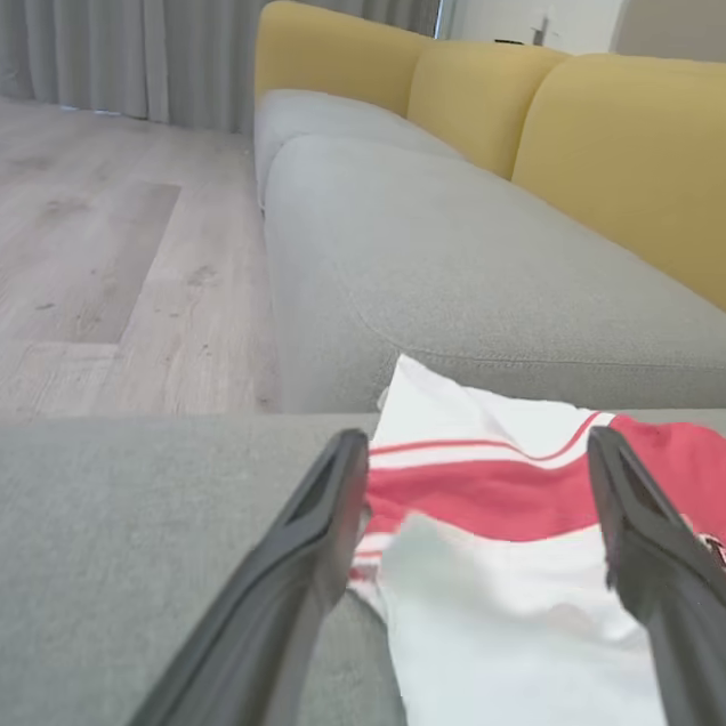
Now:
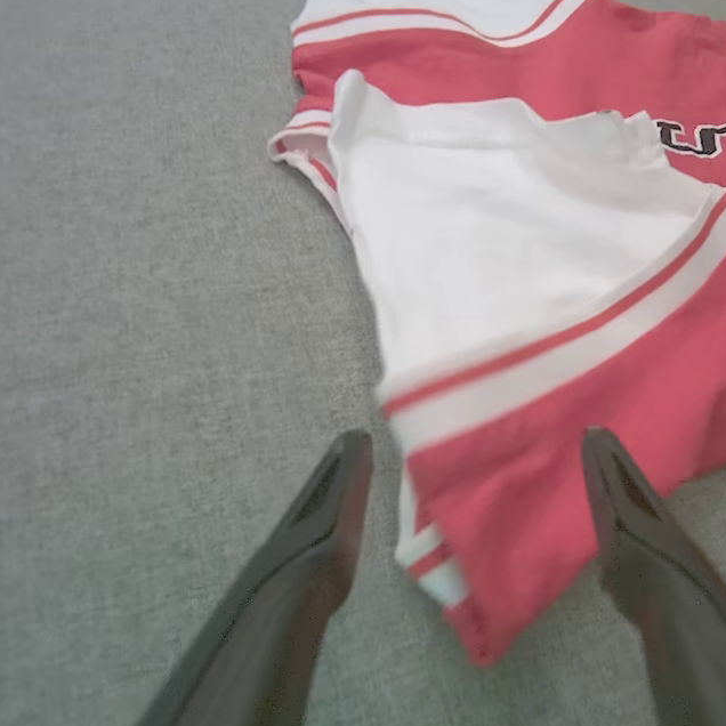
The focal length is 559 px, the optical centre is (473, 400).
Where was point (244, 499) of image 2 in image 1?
out of view
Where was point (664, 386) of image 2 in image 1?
out of view
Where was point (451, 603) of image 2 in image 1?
out of view
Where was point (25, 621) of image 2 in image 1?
out of view
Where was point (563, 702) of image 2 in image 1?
out of view
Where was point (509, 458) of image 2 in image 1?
out of view
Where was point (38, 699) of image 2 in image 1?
out of view
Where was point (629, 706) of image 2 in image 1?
out of view
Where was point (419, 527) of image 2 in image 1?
out of view
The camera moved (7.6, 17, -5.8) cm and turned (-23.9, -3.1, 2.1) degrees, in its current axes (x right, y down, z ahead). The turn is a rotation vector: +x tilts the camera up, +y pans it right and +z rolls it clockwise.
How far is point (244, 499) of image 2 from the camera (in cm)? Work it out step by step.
In image 1: out of view, so can't triangulate
Estimated depth ≈ 12.9 cm
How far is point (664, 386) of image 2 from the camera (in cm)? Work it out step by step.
In image 1: out of view, so can't triangulate
Estimated depth ≈ 15.0 cm
